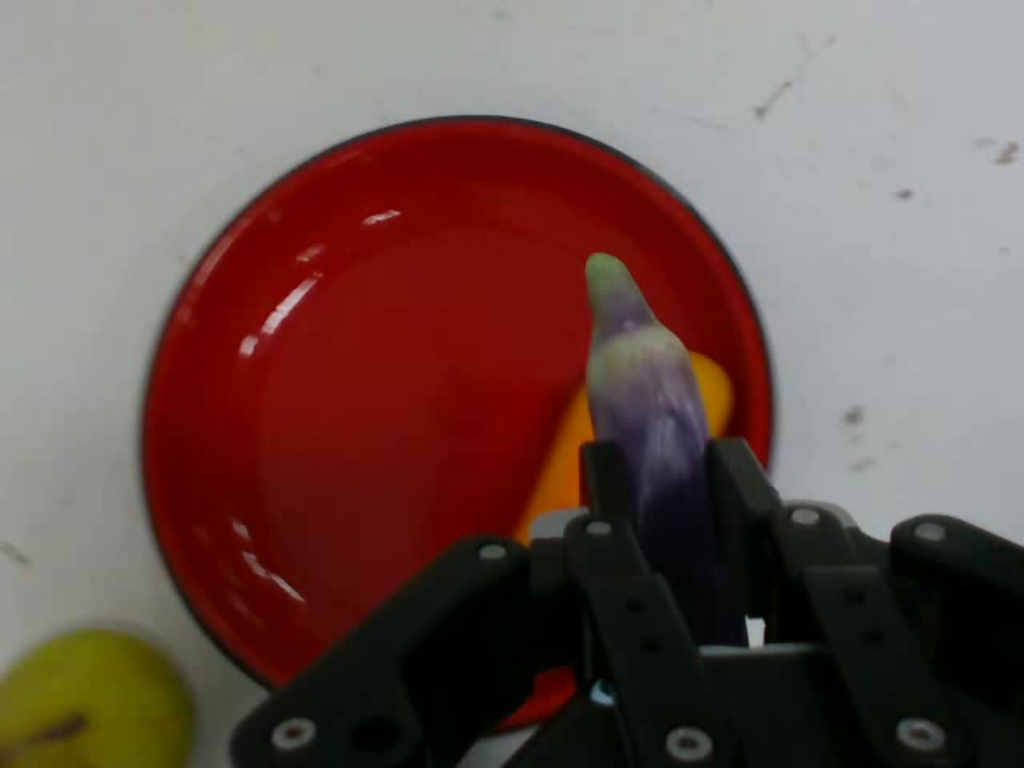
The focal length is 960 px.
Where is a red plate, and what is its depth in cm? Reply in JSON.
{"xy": [370, 400], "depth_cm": 38.0}
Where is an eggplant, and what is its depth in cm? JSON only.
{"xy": [647, 415], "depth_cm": 19.0}
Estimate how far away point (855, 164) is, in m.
0.394
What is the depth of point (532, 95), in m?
0.410
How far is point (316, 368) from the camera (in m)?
0.384
